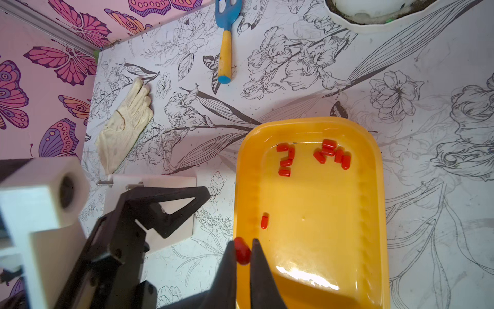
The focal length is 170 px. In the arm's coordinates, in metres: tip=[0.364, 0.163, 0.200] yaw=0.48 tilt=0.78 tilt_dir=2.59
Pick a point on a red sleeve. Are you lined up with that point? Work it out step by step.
Red sleeve: pixel (242, 251)
Where the gripper would land if lowered straight down: (300, 210)
Offset right in the picture ≈ 0.005 m (measured in the arm's xy plane; from this camera angle, the point appears left of the landing spot)
Offset up in the picture ≈ 0.002 m
Picture right, in the arm's axes = (cos(yaw), sin(yaw)) = (cos(0.48), sin(0.48)) = (0.887, 0.462)
Picture up, in the arm's axes = (-sin(yaw), cos(yaw)) = (-0.462, 0.887)
Move = offset right × picture right + offset up × picture up = 0.005 × (0.887, 0.462) + 0.002 × (-0.462, 0.887) = (0.004, 0.004) m
New position = tip + move = (0.364, 0.163) + (0.004, 0.004) = (0.368, 0.167) m
Distance to move = √(0.004² + 0.004²) = 0.006 m
Lined up (within 0.02 m)? 0.006 < 0.02, so yes
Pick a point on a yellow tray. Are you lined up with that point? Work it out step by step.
Yellow tray: pixel (375, 187)
Where the gripper would land if lowered straight down: (300, 210)
Offset right in the picture ≈ 0.085 m
Offset up in the picture ≈ 0.033 m
Picture right, in the arm's axes = (cos(yaw), sin(yaw)) = (cos(0.48), sin(0.48)) = (0.887, 0.462)
Picture up, in the arm's axes = (-sin(yaw), cos(yaw)) = (-0.462, 0.887)
Move = offset right × picture right + offset up × picture up = 0.085 × (0.887, 0.462) + 0.033 × (-0.462, 0.887) = (0.060, 0.069) m
New position = tip + move = (0.364, 0.163) + (0.060, 0.069) = (0.424, 0.232) m
Distance to move = √(0.060² + 0.069²) = 0.091 m
Lined up (within 0.02 m)? 0.091 ≥ 0.02, so no
